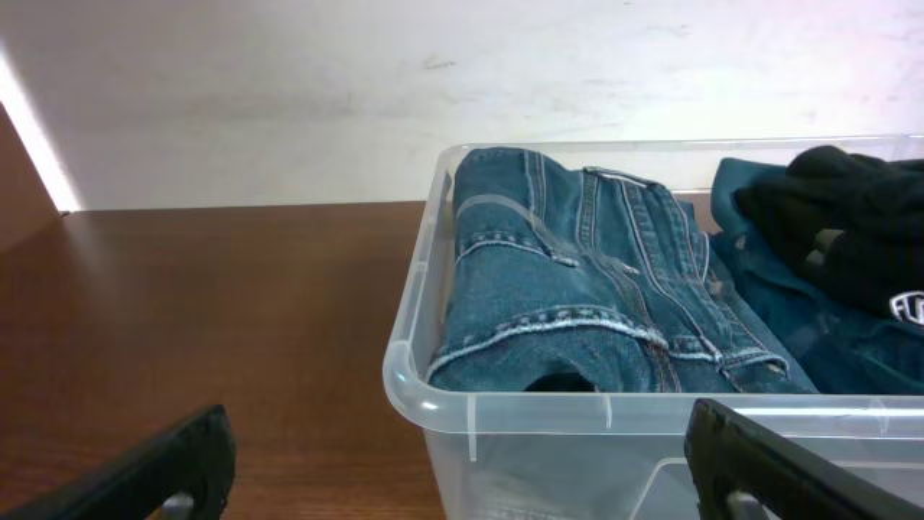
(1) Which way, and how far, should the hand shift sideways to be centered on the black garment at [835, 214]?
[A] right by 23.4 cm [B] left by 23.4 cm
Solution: [A] right by 23.4 cm
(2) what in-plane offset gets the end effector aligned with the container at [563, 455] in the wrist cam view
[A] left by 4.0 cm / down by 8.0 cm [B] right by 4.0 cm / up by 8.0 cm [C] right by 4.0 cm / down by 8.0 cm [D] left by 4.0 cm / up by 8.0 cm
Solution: [C] right by 4.0 cm / down by 8.0 cm
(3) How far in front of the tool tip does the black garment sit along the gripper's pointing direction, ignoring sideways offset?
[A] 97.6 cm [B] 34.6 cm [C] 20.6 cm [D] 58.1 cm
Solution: [C] 20.6 cm
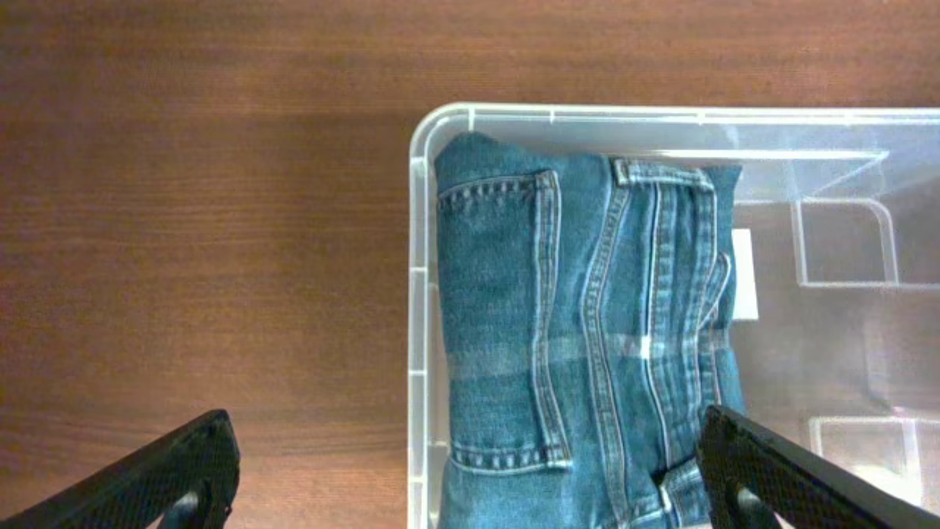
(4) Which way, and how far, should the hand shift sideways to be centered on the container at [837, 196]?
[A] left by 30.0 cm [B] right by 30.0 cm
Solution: [B] right by 30.0 cm
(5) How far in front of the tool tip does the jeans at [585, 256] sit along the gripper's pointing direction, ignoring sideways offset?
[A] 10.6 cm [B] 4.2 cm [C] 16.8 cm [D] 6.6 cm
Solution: [C] 16.8 cm
